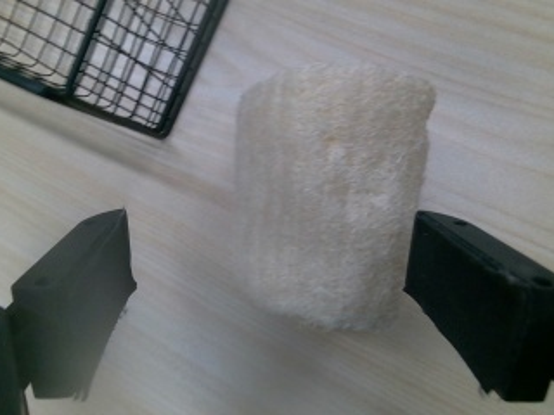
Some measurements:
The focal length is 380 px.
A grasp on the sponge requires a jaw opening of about 5.8 centimeters.
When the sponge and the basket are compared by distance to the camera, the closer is the sponge.
